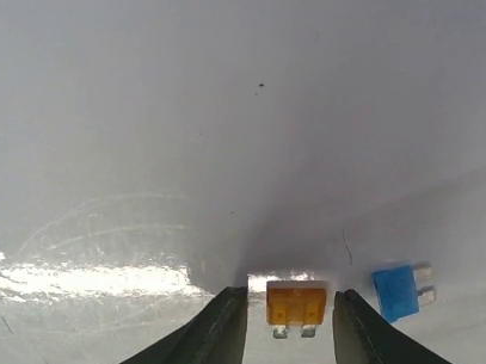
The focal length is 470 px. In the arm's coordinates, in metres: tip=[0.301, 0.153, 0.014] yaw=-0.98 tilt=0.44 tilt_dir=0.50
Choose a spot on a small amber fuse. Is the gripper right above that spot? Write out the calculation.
Small amber fuse: at (296, 303)
Where the gripper would land: (280, 298)
Offset right in the image: about 0.005 m
Offset up in the image: about 0.000 m
Image right, in the arm's axes = (cos(yaw), sin(yaw)) = (cos(-0.98), sin(-0.98)) = (0.557, -0.830)
Image up, in the arm's axes = (-sin(yaw), cos(yaw)) = (0.830, 0.557)
Move = offset right * image right + offset up * image up = 0.005 * (0.557, -0.830) + 0.000 * (0.830, 0.557) = (0.003, -0.004) m
New position = tip + move = (0.301, 0.153) + (0.003, -0.004) = (0.304, 0.149) m
Distance to move = sqrt(0.003^2 + (-0.004)^2) = 0.005 m
Lined up (within 0.02 m)? 0.005 < 0.02, so yes
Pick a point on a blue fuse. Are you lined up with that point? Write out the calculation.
Blue fuse: at (399, 292)
Where the gripper would land: (280, 298)
Offset right in the image: about 0.038 m
Offset up in the image: about 0.001 m
Image right, in the arm's axes = (cos(yaw), sin(yaw)) = (cos(-0.98), sin(-0.98)) = (0.557, -0.830)
Image up, in the arm's axes = (-sin(yaw), cos(yaw)) = (0.830, 0.557)
Move = offset right * image right + offset up * image up = 0.038 * (0.557, -0.830) + 0.001 * (0.830, 0.557) = (0.022, -0.031) m
New position = tip + move = (0.301, 0.153) + (0.022, -0.031) = (0.323, 0.122) m
Distance to move = sqrt(0.022^2 + (-0.031)^2) = 0.038 m
Lined up (within 0.02 m)? 0.038 >= 0.02, so no
